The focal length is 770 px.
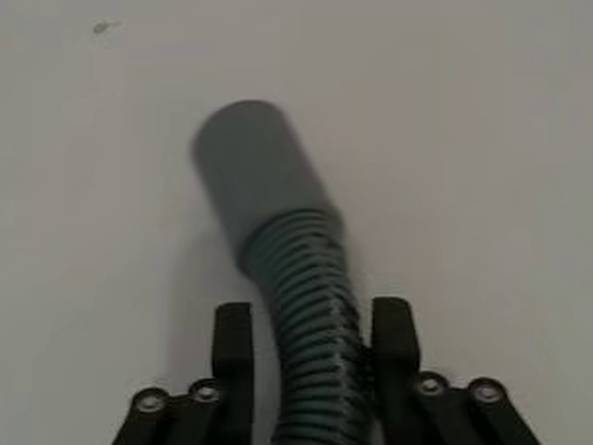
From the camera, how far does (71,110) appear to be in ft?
0.706

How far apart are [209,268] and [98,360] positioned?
33 mm

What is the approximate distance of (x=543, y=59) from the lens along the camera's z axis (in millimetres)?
213

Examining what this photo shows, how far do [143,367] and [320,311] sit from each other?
4.3cm

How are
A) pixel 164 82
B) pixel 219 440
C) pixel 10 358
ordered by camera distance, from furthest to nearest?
pixel 164 82 > pixel 10 358 > pixel 219 440

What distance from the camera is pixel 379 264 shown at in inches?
7.13

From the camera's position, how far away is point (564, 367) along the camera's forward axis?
0.165 metres

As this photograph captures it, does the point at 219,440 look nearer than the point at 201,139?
Yes

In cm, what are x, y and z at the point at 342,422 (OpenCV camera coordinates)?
(0.9, 3.9, 15.0)

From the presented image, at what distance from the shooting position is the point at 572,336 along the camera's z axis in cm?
16.8

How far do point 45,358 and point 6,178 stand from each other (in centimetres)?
5.6

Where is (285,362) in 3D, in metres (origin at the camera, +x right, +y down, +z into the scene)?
(-0.002, 0.029, 0.158)

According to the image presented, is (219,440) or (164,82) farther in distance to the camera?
(164,82)

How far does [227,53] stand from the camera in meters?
0.223

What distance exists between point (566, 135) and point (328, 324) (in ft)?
0.284

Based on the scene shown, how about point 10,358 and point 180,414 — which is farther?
point 10,358

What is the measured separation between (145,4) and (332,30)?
60 millimetres

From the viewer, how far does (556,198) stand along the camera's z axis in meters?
0.188

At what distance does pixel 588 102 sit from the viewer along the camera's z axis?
204 mm

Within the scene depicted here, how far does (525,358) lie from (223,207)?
75 mm

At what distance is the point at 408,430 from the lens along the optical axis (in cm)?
14.3

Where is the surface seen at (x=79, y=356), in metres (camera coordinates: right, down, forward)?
(-0.049, 0.030, 0.173)

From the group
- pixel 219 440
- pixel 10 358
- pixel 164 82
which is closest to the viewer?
pixel 219 440
